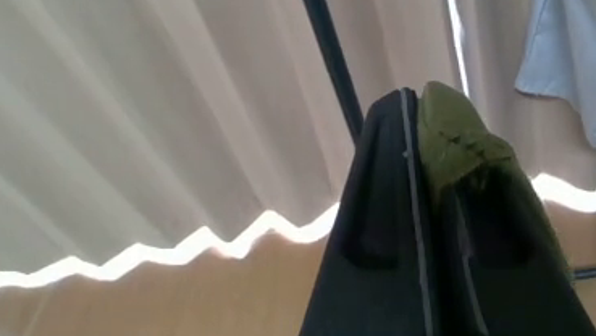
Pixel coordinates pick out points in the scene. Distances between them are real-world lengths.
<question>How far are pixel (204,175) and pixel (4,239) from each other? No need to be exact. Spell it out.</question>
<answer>Twenty-one inches.</answer>
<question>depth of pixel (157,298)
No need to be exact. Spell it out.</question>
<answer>Forty-seven inches.</answer>
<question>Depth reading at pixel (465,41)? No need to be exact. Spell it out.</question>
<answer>Twenty-eight inches.</answer>
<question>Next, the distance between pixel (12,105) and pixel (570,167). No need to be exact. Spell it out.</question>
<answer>Thirty-eight inches.</answer>
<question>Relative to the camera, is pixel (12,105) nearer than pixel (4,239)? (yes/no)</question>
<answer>Yes.</answer>
